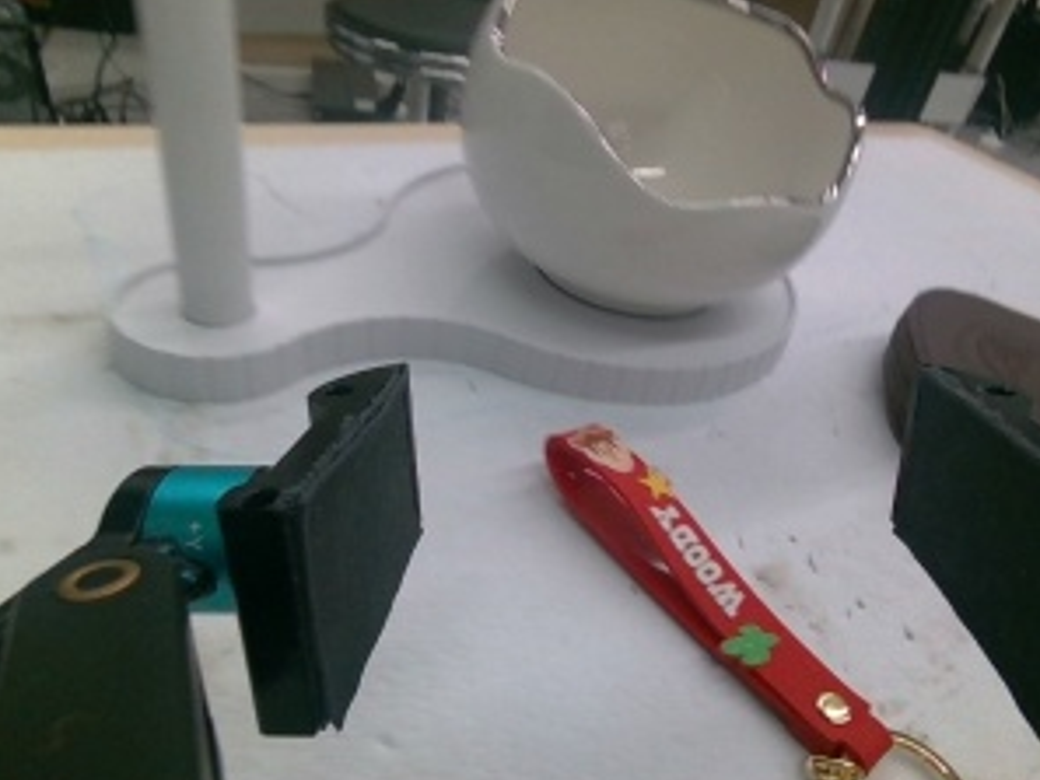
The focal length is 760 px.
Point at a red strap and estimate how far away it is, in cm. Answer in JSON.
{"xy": [625, 505], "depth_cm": 19.5}
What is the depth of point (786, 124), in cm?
28.5
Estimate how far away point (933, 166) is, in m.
0.567
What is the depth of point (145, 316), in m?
0.218
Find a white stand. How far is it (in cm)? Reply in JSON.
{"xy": [435, 295], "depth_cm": 25.6}
